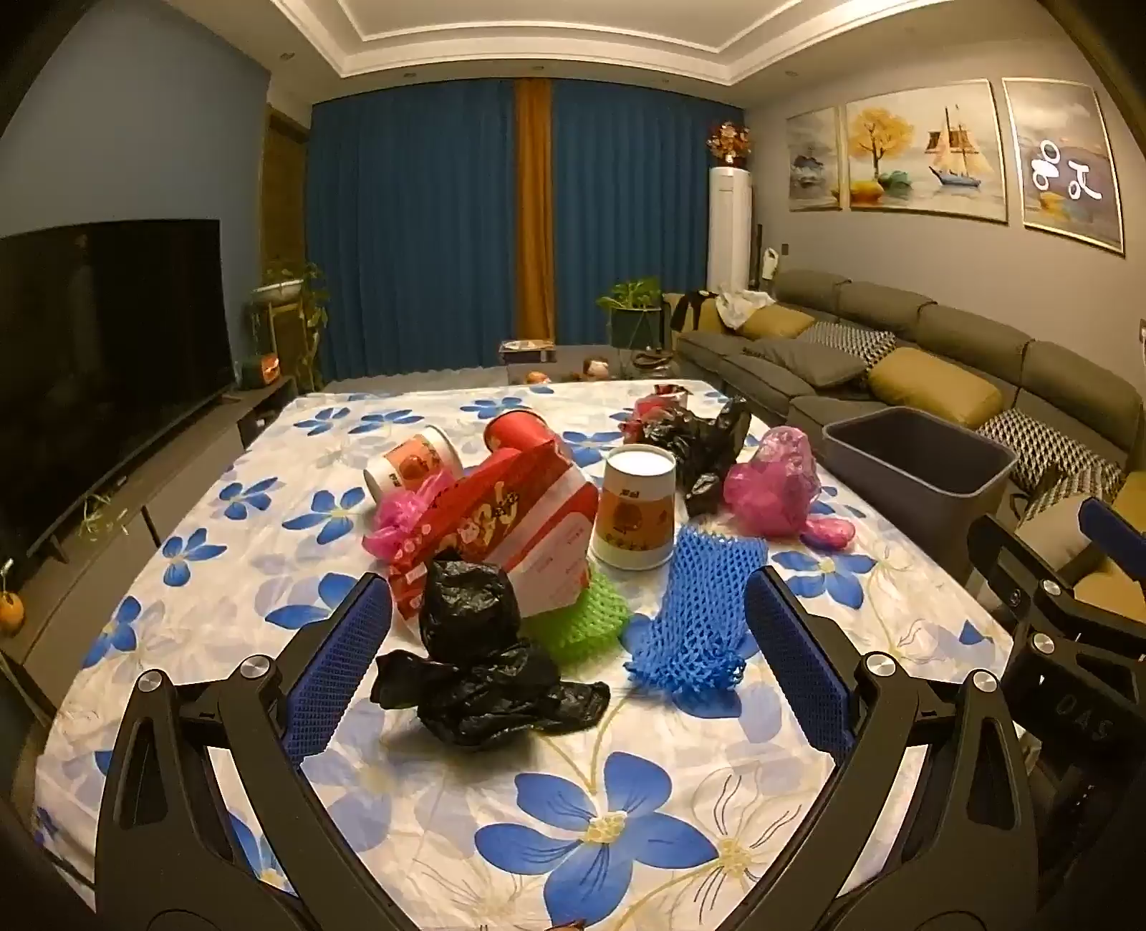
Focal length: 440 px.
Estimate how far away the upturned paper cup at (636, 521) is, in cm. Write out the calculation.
Physical size: about 10.0 cm
Endpoints: (627, 571), (650, 445)
Size in pixels = sqrt((650 - 627)^2 + (571 - 445)^2) = 128 px
Distance from the camera = focal length * physical size / size in pixels = 440 * 10.0 / 128 = 34.4 cm
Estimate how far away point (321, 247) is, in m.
2.70
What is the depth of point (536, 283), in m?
3.16
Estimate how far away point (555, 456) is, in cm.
26.3
